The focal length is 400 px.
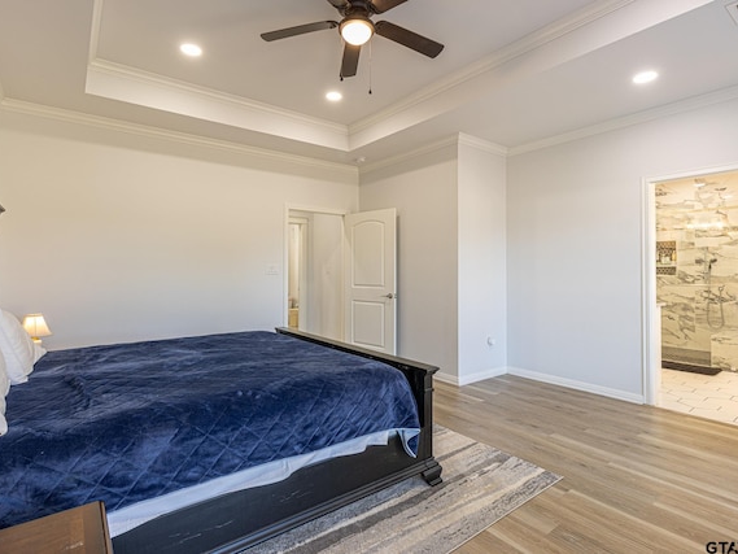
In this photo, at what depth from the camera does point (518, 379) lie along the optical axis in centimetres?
454

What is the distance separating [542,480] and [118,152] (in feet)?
14.3

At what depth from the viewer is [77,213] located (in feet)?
11.7

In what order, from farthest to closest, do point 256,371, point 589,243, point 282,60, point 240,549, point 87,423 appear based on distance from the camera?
point 589,243, point 282,60, point 256,371, point 240,549, point 87,423

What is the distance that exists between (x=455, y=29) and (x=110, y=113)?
119 inches

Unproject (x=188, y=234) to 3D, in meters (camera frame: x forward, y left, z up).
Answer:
(4.14, 1.87, 0.44)

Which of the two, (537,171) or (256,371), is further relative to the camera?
(537,171)

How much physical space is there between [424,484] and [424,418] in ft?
1.22

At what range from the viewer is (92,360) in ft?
7.98

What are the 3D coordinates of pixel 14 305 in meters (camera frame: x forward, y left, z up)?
(3.30, 2.97, -0.24)

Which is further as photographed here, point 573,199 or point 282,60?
point 573,199

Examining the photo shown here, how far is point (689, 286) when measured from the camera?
5.56 meters

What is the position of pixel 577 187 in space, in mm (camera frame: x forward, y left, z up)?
(4158, -2100, 903)

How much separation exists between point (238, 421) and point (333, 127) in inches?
145

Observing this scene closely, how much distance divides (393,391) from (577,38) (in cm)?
257

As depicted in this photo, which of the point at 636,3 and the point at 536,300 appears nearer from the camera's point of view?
the point at 636,3

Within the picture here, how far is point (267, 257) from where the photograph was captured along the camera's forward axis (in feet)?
15.3

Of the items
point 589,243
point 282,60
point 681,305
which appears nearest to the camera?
point 282,60

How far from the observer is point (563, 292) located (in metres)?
4.28

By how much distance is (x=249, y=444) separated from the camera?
1673 mm

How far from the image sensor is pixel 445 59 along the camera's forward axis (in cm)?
317

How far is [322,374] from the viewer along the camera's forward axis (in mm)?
2081

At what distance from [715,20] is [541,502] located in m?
2.85
